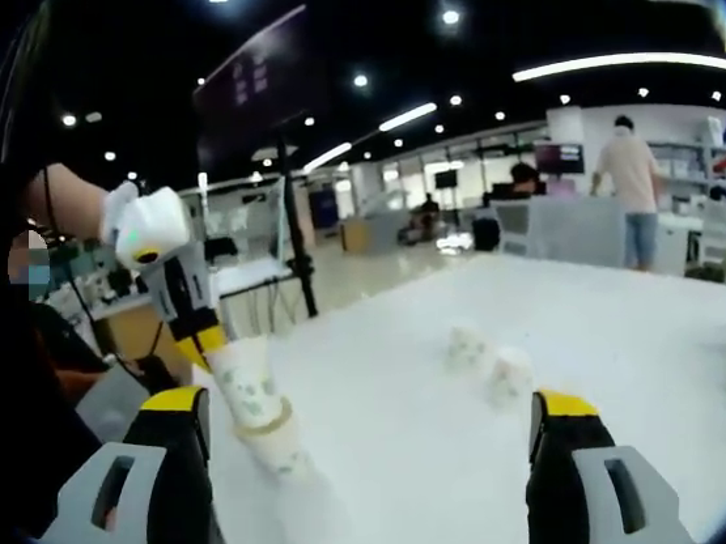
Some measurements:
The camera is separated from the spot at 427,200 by 527.3cm.
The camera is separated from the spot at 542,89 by 323.1cm.
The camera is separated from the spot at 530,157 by 448.7cm.
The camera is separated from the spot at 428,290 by 85.9cm.
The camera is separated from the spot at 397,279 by 390.0cm.
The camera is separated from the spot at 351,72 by 293.9cm.
